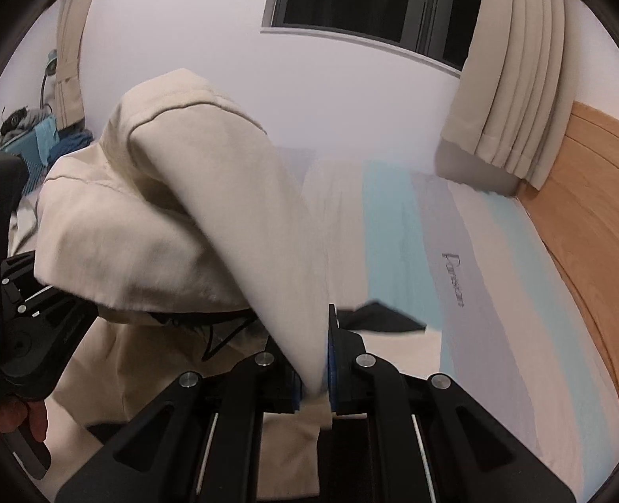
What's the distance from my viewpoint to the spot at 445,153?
approximately 684mm
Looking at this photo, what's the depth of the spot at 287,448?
approximately 166mm
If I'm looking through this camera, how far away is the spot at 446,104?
approximately 583mm
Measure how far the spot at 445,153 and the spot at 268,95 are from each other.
approximately 611mm
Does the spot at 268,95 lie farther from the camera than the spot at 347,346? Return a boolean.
true
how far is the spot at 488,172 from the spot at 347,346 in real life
approximately 947mm
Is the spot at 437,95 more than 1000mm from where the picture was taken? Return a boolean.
false
